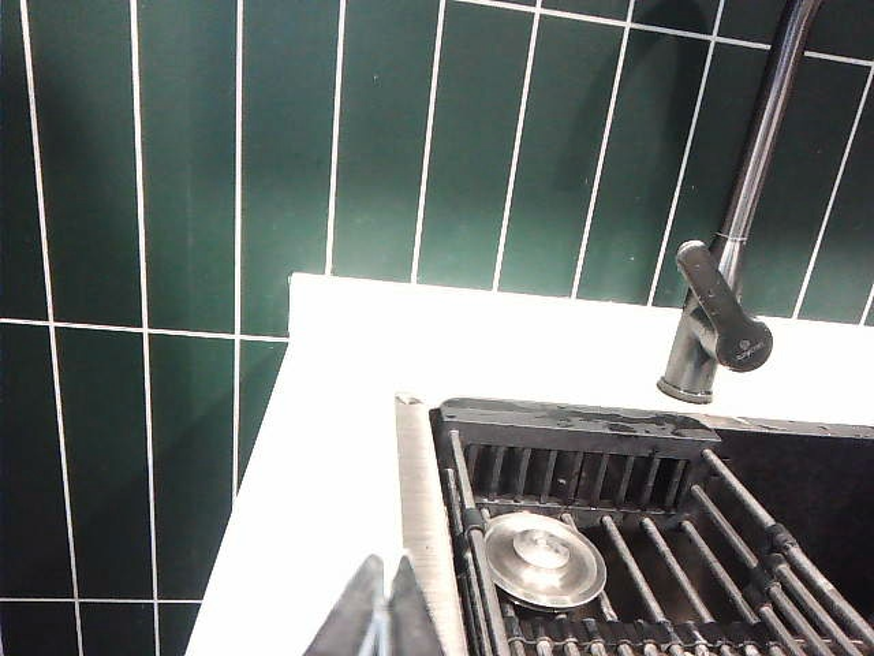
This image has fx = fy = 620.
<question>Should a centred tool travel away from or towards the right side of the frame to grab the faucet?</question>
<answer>towards</answer>
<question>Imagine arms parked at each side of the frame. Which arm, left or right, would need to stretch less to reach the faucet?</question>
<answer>right</answer>
